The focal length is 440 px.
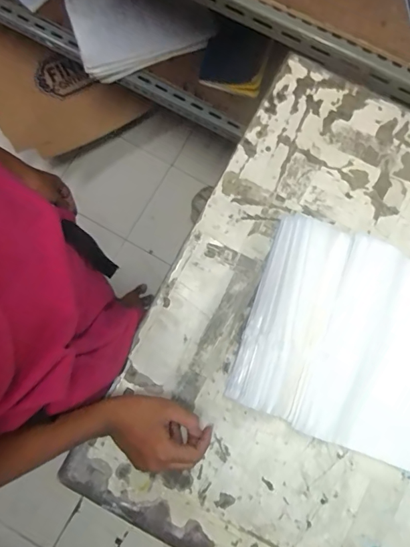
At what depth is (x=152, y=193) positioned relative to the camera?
1.511m

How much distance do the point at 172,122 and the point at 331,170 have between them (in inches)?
37.33

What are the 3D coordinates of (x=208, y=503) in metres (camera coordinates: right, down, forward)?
(0.004, 0.298, 0.592)

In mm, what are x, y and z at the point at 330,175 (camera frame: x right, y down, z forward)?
(188, -148, 667)

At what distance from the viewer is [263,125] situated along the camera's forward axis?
673 mm

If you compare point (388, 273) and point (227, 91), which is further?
point (227, 91)

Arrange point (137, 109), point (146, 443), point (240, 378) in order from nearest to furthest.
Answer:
point (146, 443) → point (240, 378) → point (137, 109)

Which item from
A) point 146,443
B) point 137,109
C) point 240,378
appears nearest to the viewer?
point 146,443

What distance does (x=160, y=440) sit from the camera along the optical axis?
1.773 feet

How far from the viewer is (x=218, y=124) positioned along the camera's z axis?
3.529 ft

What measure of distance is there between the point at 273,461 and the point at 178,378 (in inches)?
6.54

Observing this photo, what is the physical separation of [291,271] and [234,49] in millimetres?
679

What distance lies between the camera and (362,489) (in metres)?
0.608

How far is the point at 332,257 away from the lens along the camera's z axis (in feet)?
2.009

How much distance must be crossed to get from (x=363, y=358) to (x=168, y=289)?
0.274 metres

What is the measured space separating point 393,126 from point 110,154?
1044 millimetres

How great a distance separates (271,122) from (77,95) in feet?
3.156

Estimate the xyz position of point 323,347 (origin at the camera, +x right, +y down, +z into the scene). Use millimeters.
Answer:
(149, 93, 569)

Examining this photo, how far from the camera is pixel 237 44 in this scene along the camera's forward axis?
3.385 ft

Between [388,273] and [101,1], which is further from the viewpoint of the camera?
[101,1]

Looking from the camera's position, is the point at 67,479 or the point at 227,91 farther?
the point at 227,91

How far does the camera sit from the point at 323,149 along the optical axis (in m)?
0.674

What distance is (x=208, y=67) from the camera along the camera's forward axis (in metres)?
1.053
